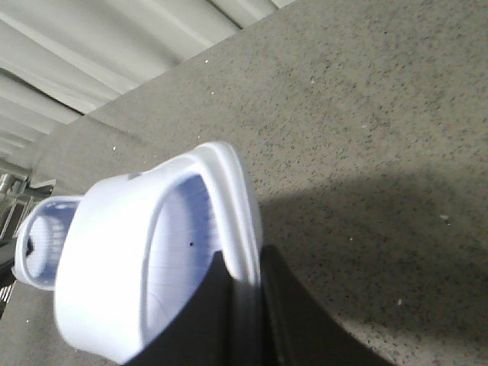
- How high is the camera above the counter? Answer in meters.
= 0.248
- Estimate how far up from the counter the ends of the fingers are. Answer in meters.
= 0.163
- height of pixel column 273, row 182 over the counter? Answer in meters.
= 0.000
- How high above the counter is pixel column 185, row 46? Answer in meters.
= 0.018
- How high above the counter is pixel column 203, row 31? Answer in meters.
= 0.028
